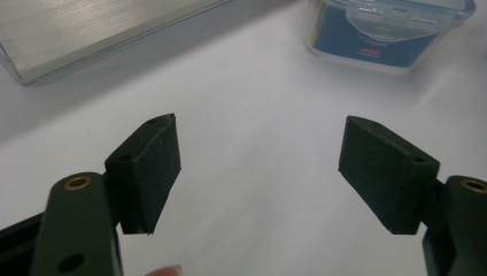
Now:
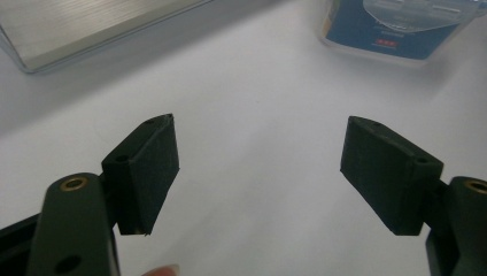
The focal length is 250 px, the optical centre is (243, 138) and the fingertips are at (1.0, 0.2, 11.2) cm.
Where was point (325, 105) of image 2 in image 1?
[315, 110]
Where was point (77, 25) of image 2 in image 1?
[72, 38]
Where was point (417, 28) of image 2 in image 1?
[398, 38]
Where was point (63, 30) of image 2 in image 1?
[58, 42]
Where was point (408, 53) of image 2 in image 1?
[391, 61]
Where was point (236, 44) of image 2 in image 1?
[228, 52]
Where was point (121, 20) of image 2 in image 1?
[115, 31]
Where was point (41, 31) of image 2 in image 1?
[37, 44]
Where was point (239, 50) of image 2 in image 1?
[231, 58]
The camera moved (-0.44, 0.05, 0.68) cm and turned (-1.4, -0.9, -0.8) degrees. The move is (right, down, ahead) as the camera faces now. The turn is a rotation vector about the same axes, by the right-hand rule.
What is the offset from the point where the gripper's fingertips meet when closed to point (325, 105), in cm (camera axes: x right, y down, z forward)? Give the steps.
Match in image 1: (315, 110)
Lens distortion: small
Corrected for the turn = (315, 110) rotated by (1.4, 0.9, 0.8) degrees = (320, 105)
Parallax in x = 320 − 325 = -5 px, too small to triangulate
Depth ≈ 21.0 cm
Right of the camera = (x − centre x) × depth / focal length = (325 − 243) × 21.0 / 250 = 6.9 cm
Down from the camera = (y − centre y) × depth / focal length = (105 − 138) × 21.0 / 250 = -2.8 cm
Offset = (right, down, depth) − fingertips = (6.9, -2.8, 21.0) − (1.0, 0.2, 11.2) = (5.9, -3.0, 9.8) cm
Between the fingers? no
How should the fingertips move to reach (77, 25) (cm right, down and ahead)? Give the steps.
Match in image 1: (72, 38)
Lens distortion: small
Corrected for the turn = (72, 38) rotated by (1.4, 0.9, 0.8) degrees = (77, 30)
Parallax in y = 30 − 25 = 5 px, too small to triangulate
Depth ≈ 20.9 cm
Right of the camera = (x − centre x) × depth / focal length = (77 − 243) × 20.9 / 250 = -13.9 cm
Down from the camera = (y − centre y) × depth / focal length = (25 − 138) × 20.9 / 250 = -9.4 cm
Offset = (right, down, depth) − fingertips = (-13.9, -9.4, 20.9) − (1.0, 0.2, 11.2) = (-14.9, -9.6, 9.7) cm
Between the fingers? no
